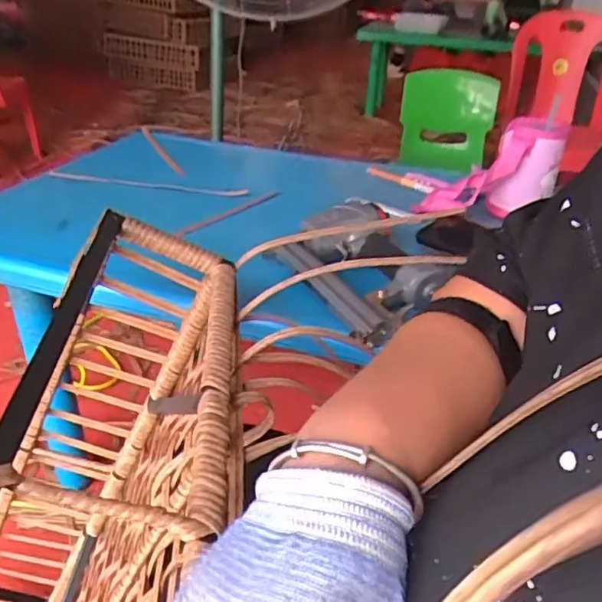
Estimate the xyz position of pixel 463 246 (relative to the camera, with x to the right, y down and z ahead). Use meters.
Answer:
(0.242, -0.081, 0.877)

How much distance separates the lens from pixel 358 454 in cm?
24.4

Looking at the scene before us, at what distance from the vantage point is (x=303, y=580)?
20.2 cm

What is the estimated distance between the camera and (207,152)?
115.6 cm

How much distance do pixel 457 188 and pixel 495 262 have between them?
53.5 centimetres

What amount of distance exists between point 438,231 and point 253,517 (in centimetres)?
66.9

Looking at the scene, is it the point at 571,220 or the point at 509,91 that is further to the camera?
the point at 509,91

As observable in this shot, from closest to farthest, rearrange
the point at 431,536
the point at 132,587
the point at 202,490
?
the point at 431,536 → the point at 202,490 → the point at 132,587

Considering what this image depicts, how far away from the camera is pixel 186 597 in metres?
0.22

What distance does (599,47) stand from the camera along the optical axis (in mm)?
2073

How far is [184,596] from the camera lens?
22.8cm

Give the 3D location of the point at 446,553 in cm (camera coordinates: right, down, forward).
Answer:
(5.2, 9.0, 21.1)

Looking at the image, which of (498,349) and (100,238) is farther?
(100,238)

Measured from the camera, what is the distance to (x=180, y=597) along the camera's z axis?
0.23 meters

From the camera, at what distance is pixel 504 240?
0.37m

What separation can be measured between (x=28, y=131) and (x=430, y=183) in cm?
192.6

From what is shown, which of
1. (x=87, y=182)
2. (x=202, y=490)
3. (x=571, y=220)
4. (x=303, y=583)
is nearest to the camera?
(x=303, y=583)

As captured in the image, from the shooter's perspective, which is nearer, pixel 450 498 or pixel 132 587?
pixel 450 498

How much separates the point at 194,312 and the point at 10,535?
44.2 centimetres

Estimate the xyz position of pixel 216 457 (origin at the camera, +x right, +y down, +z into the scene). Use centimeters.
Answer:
(-5.2, 9.6, 36.2)

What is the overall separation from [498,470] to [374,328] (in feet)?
1.22

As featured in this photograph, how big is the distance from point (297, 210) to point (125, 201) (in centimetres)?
28.9

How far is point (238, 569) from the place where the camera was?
0.709 feet
